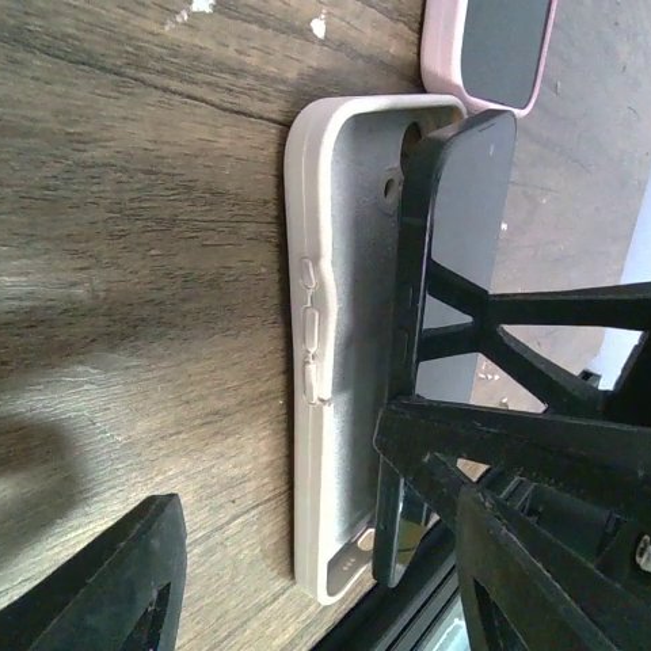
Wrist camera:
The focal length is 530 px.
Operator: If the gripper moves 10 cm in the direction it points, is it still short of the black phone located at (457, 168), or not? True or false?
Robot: false
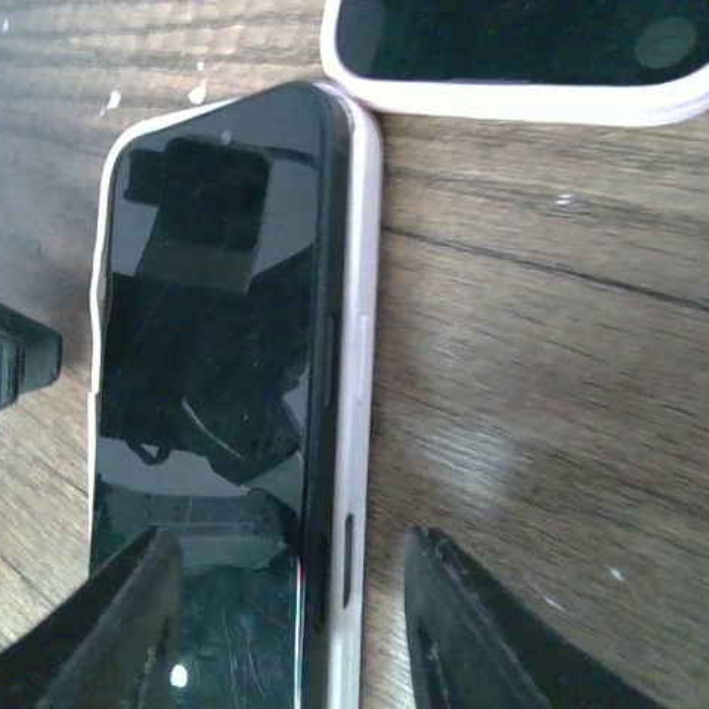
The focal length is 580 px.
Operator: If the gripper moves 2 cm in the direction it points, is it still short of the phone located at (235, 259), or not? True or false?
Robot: true
